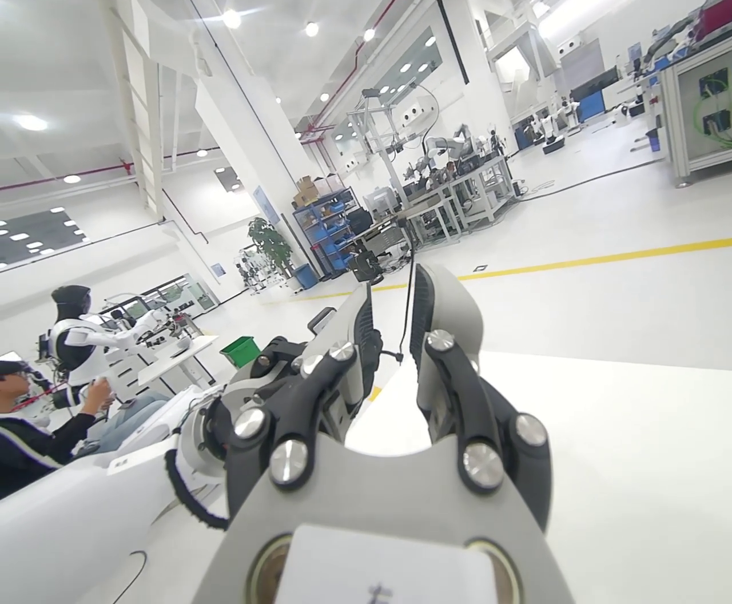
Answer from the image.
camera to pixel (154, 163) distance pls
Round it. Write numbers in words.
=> five hundred thirty-seven centimetres
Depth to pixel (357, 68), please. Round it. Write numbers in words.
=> six hundred two centimetres
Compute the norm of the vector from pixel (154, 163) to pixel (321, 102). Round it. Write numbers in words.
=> four hundred one centimetres
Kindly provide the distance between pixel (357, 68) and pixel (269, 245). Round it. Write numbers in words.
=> four hundred sixty-nine centimetres
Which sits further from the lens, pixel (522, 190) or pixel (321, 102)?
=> pixel (321, 102)
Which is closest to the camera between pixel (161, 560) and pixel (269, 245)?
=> pixel (161, 560)
